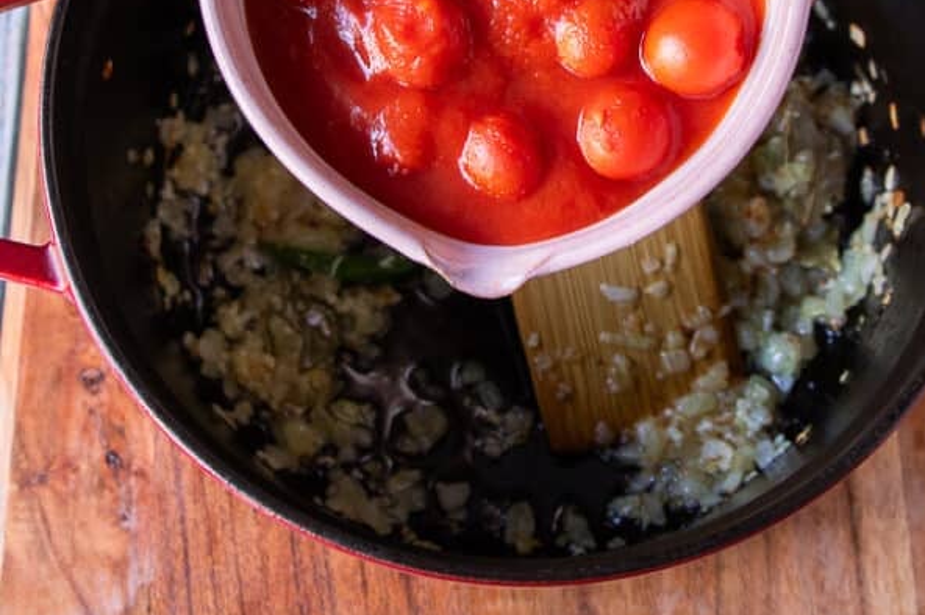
the green chili pepper width across: 1.1 cm.
